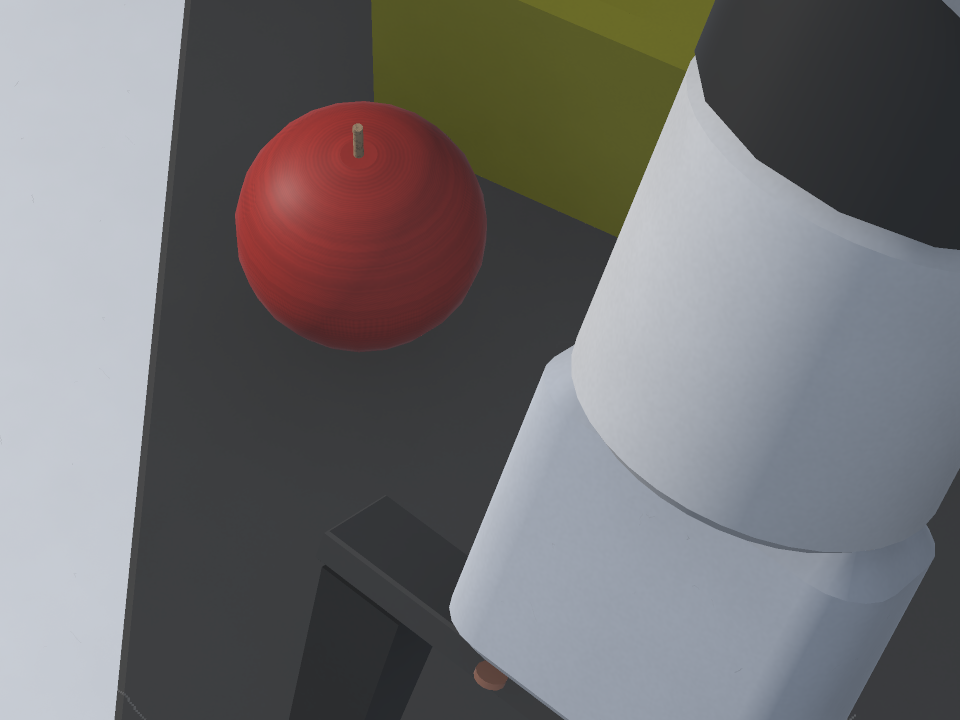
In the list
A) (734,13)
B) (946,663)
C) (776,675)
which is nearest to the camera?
(734,13)

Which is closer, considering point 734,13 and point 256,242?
point 734,13

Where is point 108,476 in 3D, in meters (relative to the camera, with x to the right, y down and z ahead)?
(-0.213, 0.067, 1.550)

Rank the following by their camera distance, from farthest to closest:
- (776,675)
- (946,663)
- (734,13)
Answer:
(946,663) > (776,675) > (734,13)

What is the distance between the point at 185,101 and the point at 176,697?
18.1 centimetres

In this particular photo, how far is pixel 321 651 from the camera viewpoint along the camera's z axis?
1.388 ft

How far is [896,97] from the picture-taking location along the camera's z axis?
0.311 metres

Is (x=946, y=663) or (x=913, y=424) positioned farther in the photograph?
(x=946, y=663)

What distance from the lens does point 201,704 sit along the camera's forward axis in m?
0.634

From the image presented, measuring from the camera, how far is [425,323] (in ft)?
2.184

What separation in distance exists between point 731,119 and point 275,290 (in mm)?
342

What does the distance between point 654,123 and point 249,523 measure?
0.140 meters

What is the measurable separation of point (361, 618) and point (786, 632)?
0.080 m

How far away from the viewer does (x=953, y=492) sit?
0.670 meters

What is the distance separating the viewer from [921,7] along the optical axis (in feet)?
1.000

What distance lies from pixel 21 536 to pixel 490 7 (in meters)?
0.918

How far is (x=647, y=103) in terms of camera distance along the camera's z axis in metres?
0.664

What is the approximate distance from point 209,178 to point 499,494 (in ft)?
1.152

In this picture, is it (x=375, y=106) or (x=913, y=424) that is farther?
(x=375, y=106)

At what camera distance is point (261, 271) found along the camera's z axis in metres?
0.661

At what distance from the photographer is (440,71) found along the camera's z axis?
697 mm

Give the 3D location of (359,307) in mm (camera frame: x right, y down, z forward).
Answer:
(-29, -13, 654)

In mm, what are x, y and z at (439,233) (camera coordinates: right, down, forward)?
(-10, -31, 653)
